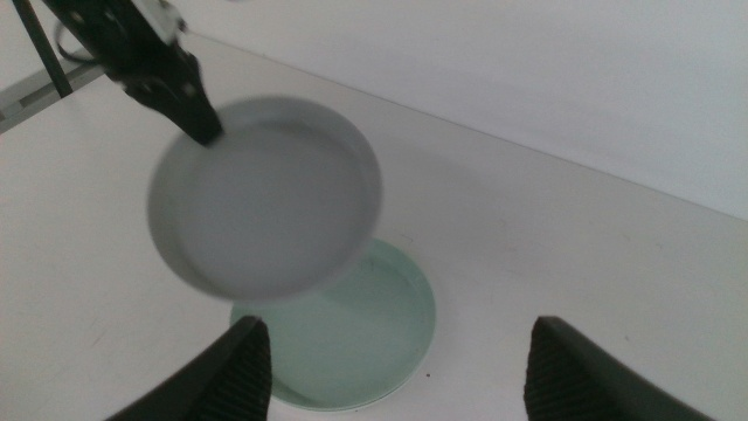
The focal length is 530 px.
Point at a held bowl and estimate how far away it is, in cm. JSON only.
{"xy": [269, 199], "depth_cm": 44.2}
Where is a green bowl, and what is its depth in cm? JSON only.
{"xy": [374, 339], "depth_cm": 47.5}
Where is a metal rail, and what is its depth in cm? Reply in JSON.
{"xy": [47, 88], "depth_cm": 81.1}
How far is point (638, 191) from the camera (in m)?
0.608
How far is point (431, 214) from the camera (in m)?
0.584
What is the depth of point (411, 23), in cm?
64.7
